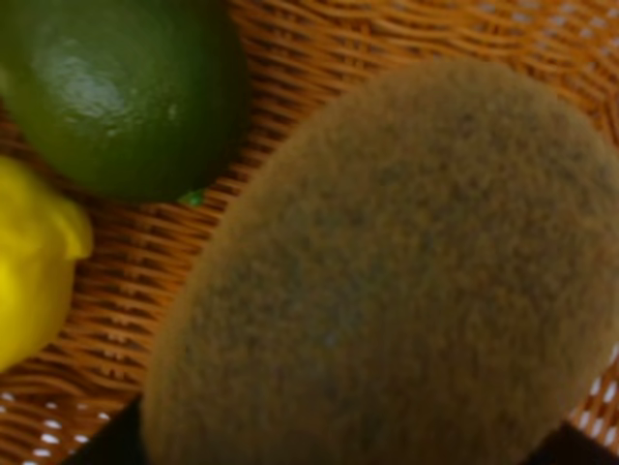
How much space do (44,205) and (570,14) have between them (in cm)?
17.4

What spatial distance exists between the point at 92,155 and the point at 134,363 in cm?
8.1

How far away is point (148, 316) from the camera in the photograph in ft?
0.67

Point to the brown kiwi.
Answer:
(387, 281)

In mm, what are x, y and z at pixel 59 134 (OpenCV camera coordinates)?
(-65, -27, 154)

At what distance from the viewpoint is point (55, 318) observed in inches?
6.68

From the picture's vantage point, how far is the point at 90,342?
20.0cm

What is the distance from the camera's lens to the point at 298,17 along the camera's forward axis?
0.20m

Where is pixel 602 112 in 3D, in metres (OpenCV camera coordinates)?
(0.102, -0.043, 0.204)

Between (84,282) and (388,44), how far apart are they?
0.13 metres

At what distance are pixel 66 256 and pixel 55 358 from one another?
5.4 cm

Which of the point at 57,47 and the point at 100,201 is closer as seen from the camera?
the point at 57,47

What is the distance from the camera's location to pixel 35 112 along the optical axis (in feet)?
0.51

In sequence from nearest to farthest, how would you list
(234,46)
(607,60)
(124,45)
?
(124,45), (234,46), (607,60)

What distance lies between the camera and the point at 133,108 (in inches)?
5.89

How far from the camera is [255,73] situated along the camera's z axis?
201 mm

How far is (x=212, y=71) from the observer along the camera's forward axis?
0.16 meters

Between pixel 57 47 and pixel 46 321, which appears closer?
pixel 57 47
